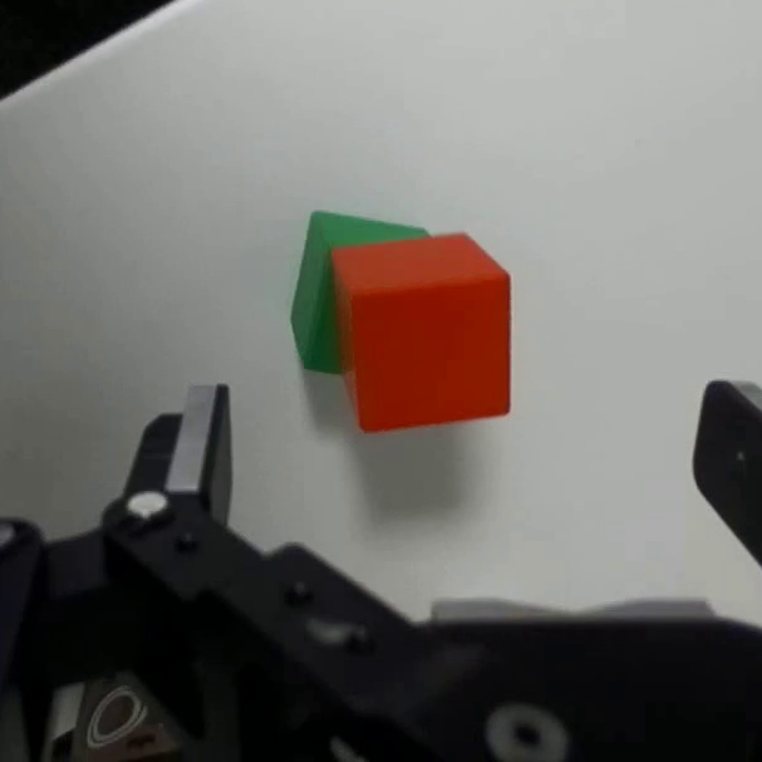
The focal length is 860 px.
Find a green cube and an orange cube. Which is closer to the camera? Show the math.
Green cube: at (334, 230), depth ≈ 33.8 cm
Orange cube: at (423, 289), depth ≈ 27.1 cm
Compare the depths: 27.1 < 33.8
Closer: orange cube
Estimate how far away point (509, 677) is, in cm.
7.5
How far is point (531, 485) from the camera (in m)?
0.405
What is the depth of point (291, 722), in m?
0.085
